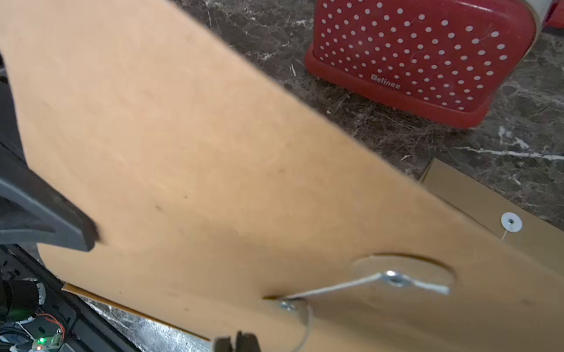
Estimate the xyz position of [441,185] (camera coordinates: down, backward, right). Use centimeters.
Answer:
(1.3, -46.6, 22.4)

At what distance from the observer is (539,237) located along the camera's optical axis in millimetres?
438

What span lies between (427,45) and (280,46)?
271 mm

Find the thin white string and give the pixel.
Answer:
[340, 287]

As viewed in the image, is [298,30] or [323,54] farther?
[298,30]

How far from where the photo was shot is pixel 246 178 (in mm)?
64

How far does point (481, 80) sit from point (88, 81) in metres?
0.45

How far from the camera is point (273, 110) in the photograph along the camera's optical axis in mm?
50

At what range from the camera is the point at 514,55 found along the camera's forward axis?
365mm

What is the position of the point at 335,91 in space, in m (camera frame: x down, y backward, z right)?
(-0.136, -0.533, 0.087)

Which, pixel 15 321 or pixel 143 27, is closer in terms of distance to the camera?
pixel 143 27

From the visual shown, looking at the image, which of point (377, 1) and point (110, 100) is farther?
point (377, 1)

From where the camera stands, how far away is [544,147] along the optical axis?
47.9 centimetres

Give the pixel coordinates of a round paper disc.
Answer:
[402, 272]

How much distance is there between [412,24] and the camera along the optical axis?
37.7 centimetres

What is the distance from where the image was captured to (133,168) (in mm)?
74

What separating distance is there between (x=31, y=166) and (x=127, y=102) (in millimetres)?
82

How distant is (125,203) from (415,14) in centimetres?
38.1

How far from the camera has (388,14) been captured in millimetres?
380
